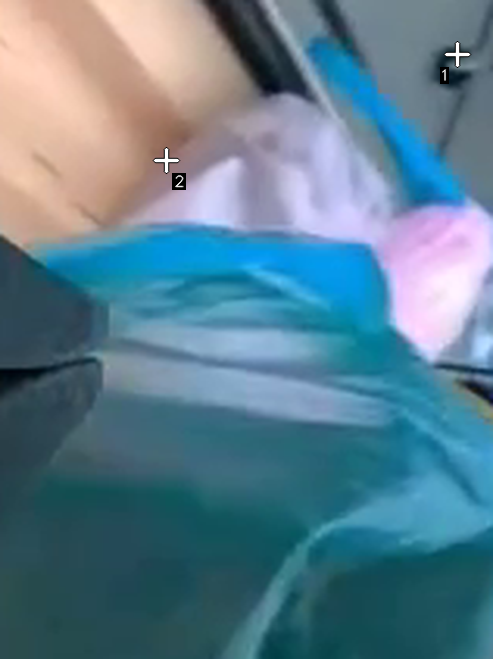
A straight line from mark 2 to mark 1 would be 2.711 m long.
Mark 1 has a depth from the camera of 3.018 m.
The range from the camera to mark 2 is 0.501 m.
